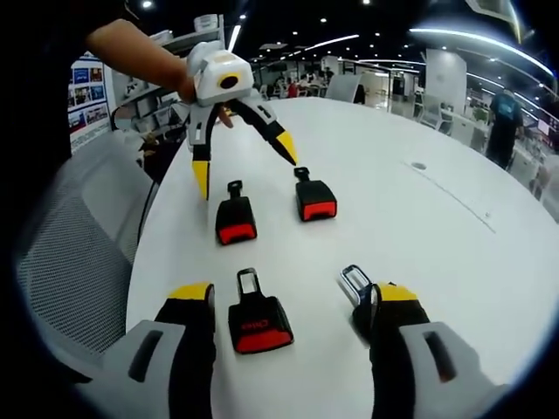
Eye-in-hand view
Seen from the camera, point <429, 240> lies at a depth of 20.4 cm.
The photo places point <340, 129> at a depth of 61.8 cm.
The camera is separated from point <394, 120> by 77.9 cm.
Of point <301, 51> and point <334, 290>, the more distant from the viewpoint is point <301, 51>.
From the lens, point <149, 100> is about 194.3 cm away.
